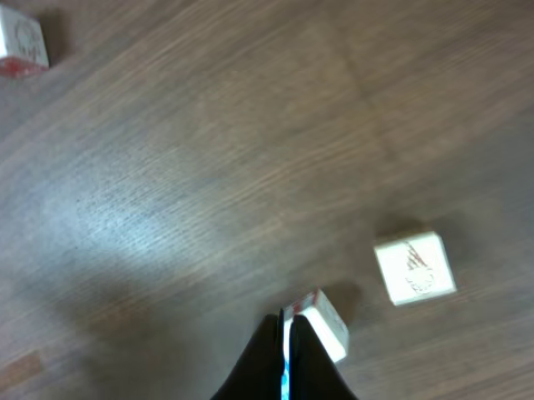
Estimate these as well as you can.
The TCP must translate sideways to align with the cream cube at pixel x=412, y=257, by 6.1 centimetres to the right.
The fingertips would draw level with the cream cube at pixel x=412, y=257 after a forward move of 7.5 centimetres.
